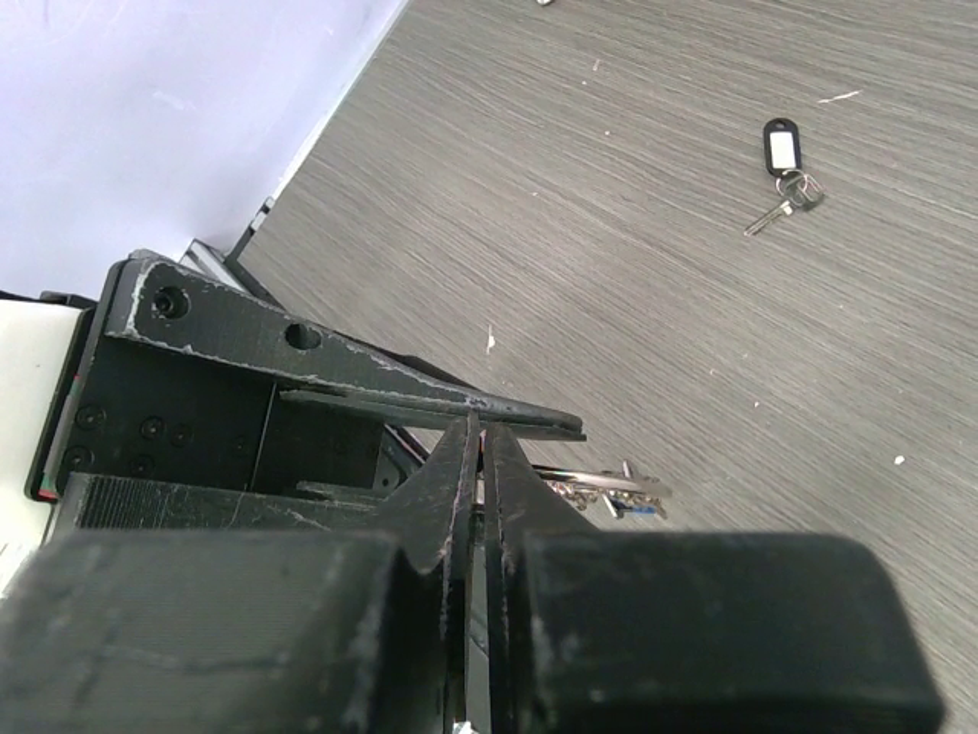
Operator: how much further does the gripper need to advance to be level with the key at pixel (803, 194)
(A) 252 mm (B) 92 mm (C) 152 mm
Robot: (A)
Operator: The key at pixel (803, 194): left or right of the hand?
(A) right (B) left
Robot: (A)
